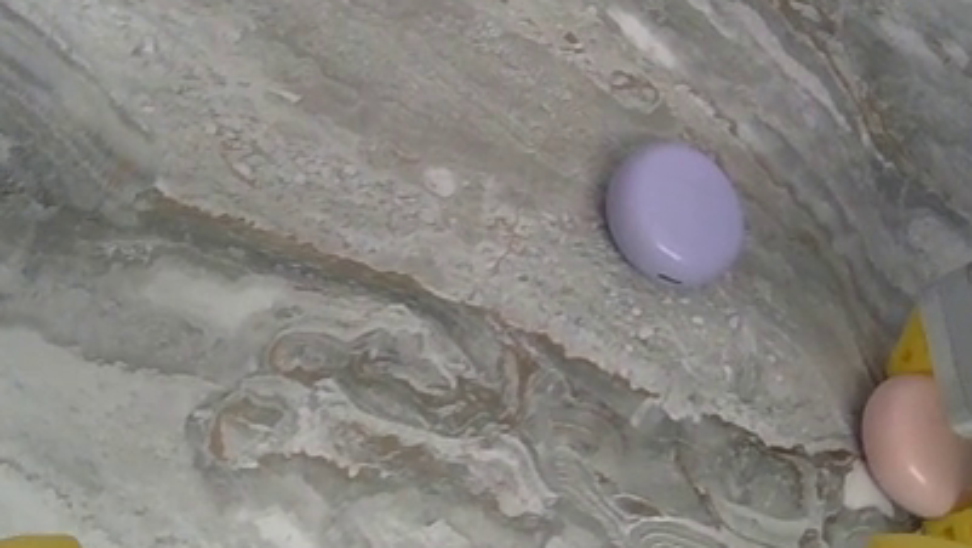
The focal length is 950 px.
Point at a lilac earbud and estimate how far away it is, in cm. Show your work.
Location: (675, 212)
Opposite edges: (675, 144), (675, 284)
Size in pixels = 284 − 144 = 140 px
Real size ≈ 4.7 cm
Depth = focal length × real size / size in pixels = 950 × 4.7 / 140 = 31.9 cm
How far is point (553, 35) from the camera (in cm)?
33.7
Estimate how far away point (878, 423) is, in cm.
31.8
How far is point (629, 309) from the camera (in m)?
0.306
